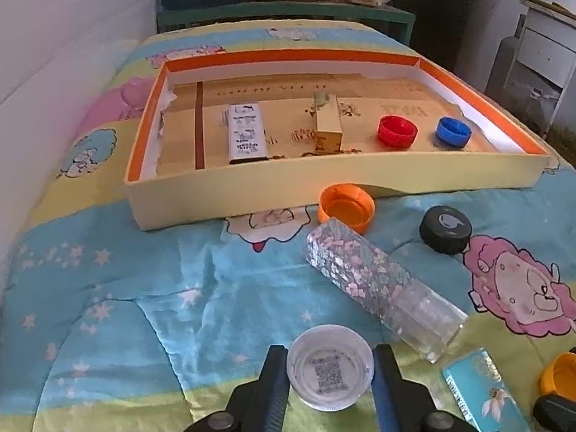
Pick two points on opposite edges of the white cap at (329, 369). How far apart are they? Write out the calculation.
True size ≈ 3.1 cm
Endpoints: (329, 324), (329, 412)
Apparent size = 412 − 324 = 88 px
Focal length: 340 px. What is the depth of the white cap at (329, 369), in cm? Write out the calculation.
Depth = focal length × true size ÷ apparent size = 340 × 3.1 ÷ 88 = 12.0 cm
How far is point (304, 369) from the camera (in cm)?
11.5
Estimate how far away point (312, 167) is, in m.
0.17
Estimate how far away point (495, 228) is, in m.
0.20
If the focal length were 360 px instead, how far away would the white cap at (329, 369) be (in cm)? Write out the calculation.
Depth = focal length × true size ÷ apparent size = 360 × 3.1 ÷ 88 = 12.7 cm
